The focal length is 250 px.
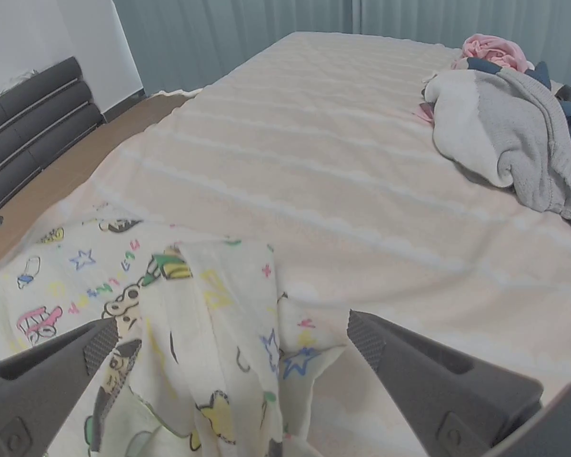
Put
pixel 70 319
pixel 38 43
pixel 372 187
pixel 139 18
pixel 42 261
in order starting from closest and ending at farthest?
pixel 70 319 → pixel 42 261 → pixel 372 187 → pixel 38 43 → pixel 139 18

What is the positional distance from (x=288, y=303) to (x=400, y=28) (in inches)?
56.16

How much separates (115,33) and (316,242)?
2074 mm

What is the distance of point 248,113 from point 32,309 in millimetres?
414

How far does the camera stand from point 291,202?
0.26 metres

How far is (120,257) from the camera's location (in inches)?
6.42

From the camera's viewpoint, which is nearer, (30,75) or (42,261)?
(42,261)

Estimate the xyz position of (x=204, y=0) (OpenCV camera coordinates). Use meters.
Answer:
(-0.415, -1.374, 1.057)

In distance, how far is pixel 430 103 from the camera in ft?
1.18

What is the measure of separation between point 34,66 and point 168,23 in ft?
3.13

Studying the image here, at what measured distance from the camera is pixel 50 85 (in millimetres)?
899

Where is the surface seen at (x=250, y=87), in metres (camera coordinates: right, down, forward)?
(-0.067, -0.313, 0.494)

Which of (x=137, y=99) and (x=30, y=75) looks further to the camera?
(x=137, y=99)

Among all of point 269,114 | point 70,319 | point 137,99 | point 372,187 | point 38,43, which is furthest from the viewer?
point 137,99

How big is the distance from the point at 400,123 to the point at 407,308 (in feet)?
0.96

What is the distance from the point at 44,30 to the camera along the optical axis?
0.71 meters

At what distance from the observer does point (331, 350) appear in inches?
6.11

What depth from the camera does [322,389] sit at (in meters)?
0.15

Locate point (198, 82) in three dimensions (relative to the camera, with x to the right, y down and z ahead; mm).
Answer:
(-612, -1088, 1557)

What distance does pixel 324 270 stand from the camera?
8.35 inches

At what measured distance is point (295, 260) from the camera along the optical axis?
0.22 metres

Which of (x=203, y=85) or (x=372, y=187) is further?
(x=203, y=85)

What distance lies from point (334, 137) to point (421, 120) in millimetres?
164
